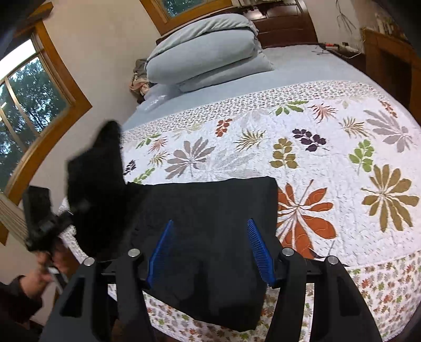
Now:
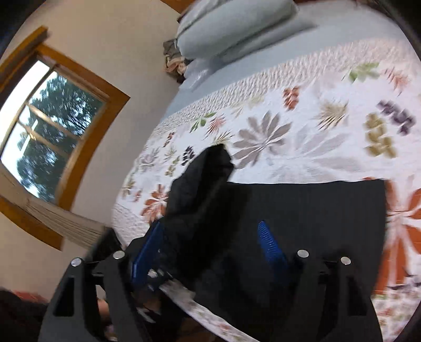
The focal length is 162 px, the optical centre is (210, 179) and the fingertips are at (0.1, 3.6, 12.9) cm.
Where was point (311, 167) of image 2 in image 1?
[222, 177]
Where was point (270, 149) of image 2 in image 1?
[194, 165]
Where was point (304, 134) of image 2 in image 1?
[223, 154]
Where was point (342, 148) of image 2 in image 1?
[249, 163]
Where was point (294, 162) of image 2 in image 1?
[210, 174]
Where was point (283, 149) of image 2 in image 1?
[204, 164]
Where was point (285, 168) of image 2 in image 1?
[201, 178]
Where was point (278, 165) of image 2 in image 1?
[197, 176]
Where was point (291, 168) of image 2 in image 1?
[206, 178]
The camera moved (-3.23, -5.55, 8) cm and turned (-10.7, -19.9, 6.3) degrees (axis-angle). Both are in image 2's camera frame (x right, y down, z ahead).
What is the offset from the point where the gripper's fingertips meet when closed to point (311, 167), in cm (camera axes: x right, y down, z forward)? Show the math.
In image 1: (222, 177)
Lens distortion: too large to triangulate
Depth by eye ≈ 23.2 cm
Right of the camera ≈ 16.9 cm
Down from the camera ≈ -1.9 cm
Offset = (right, down, depth) - fingertips = (16.9, -1.9, 23.2) - (0.1, 3.6, 12.9) = (16.8, -5.5, 10.3) cm
Is that point where the fingertips would close? no
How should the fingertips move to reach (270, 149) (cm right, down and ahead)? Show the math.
In image 1: (194, 165)
Lens distortion: too large to triangulate
Depth by eye ≈ 32.4 cm
Right of the camera ≈ 12.9 cm
Down from the camera ≈ -6.4 cm
Offset = (right, down, depth) - fingertips = (12.9, -6.4, 32.4) - (0.1, 3.6, 12.9) = (12.8, -10.0, 19.5) cm
Is that point where the fingertips would close? no
